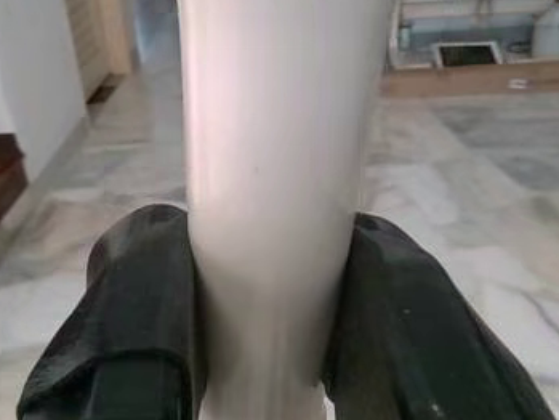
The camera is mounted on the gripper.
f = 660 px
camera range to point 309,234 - 0.08 m.
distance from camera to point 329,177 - 0.07 m.
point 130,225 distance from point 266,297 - 0.02 m.
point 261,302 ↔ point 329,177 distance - 0.02 m.
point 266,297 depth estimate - 0.08 m.
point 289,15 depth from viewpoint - 0.06 m.
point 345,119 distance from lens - 0.07 m.
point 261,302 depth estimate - 0.08 m.
